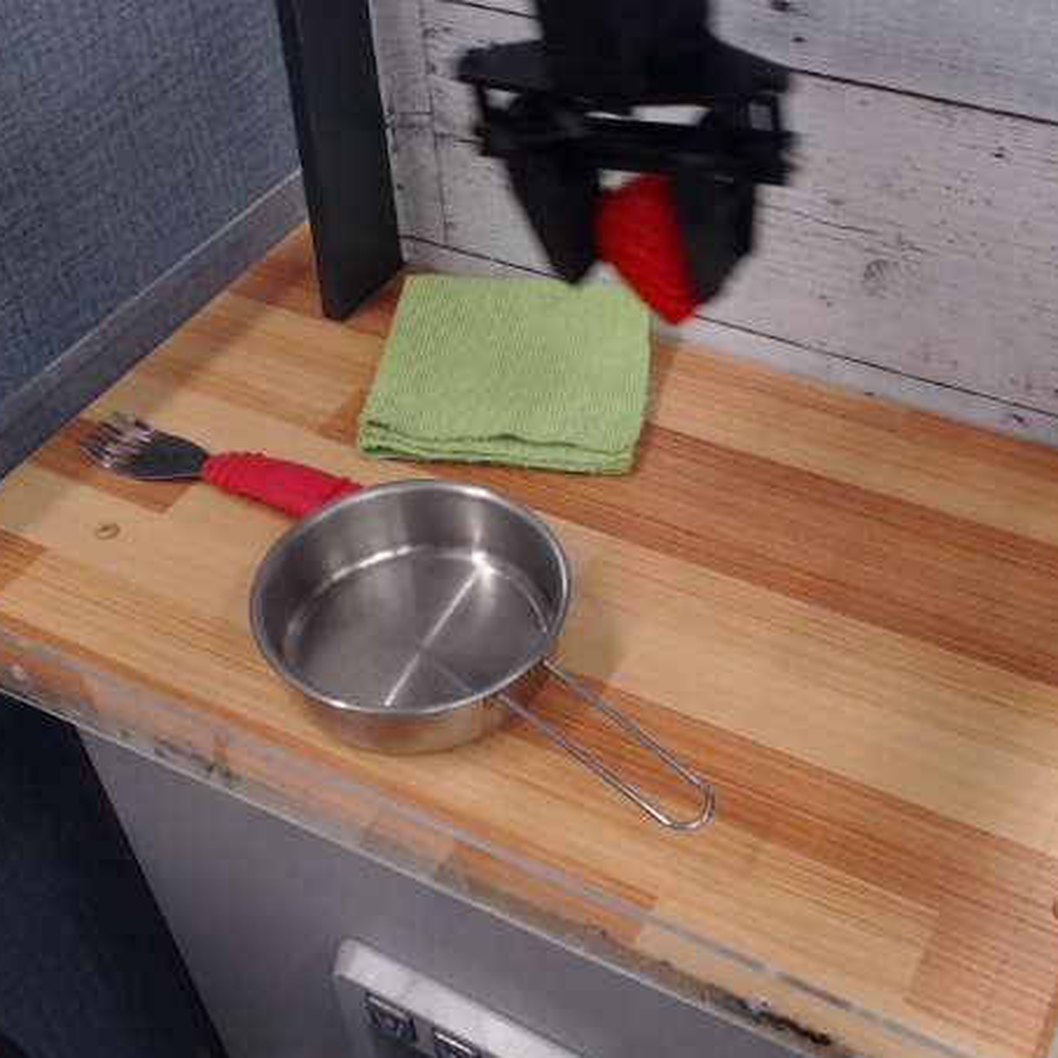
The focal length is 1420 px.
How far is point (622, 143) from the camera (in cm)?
39.4
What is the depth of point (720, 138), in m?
0.375
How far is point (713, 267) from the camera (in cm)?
40.2
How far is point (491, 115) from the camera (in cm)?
41.3
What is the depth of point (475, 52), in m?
0.406
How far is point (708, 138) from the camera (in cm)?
37.7
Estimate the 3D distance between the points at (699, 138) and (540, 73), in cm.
4.9
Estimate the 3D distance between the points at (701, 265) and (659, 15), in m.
0.068
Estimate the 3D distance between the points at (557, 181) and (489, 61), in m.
0.038
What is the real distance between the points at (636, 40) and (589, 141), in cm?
4.1
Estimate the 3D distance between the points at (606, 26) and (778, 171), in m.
0.059
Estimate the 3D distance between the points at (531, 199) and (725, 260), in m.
0.061
